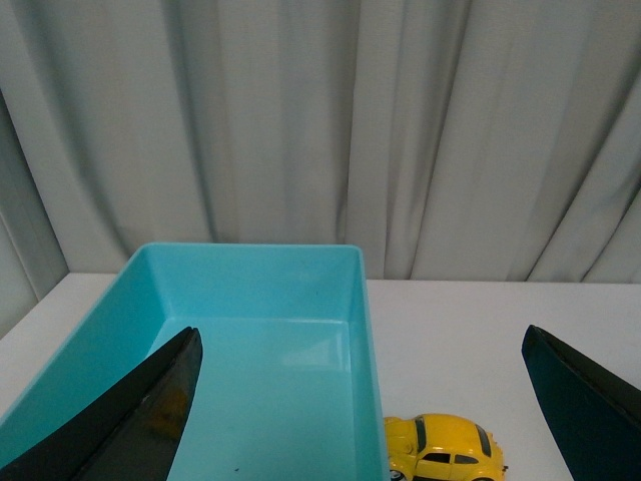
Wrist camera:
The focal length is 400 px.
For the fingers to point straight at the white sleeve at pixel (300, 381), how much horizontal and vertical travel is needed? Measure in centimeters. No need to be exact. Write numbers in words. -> Not visible
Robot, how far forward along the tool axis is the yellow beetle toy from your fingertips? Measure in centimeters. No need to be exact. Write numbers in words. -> Ten centimetres
